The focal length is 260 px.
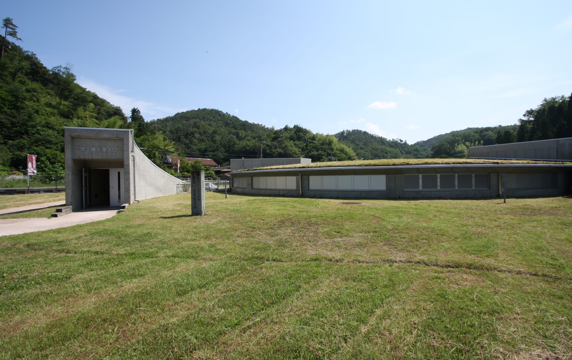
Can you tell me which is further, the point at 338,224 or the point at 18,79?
the point at 18,79

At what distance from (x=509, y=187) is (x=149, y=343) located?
2509 cm

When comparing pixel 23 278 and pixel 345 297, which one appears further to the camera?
pixel 23 278

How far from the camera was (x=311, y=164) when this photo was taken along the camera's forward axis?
87.3 feet

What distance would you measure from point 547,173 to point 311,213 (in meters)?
21.6

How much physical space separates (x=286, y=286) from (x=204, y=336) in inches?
69.9

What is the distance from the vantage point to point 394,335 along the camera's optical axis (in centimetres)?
343

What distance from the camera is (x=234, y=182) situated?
32375mm

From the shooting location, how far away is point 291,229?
9.62 meters

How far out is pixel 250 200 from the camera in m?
20.2

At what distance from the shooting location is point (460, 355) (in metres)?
3.07

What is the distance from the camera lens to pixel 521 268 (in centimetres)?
573

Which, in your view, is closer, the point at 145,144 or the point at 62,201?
the point at 62,201

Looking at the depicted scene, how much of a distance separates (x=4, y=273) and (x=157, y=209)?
390 inches

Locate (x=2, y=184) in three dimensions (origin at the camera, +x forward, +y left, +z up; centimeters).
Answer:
(3291, 3551, -54)

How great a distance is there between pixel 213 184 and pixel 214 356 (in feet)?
127

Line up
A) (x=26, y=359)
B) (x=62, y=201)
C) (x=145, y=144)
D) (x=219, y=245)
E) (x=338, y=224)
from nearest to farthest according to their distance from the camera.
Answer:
(x=26, y=359) < (x=219, y=245) < (x=338, y=224) < (x=62, y=201) < (x=145, y=144)

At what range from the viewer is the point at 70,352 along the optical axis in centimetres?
317

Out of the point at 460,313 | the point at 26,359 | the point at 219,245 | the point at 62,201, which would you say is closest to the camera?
the point at 26,359

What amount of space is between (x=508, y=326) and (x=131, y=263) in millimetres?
7199

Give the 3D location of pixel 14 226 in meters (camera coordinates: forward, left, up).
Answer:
(10.88, 11.22, -1.92)

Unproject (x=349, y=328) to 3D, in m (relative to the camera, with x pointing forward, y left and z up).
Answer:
(3.56, -0.87, -2.01)

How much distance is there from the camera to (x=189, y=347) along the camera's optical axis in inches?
127
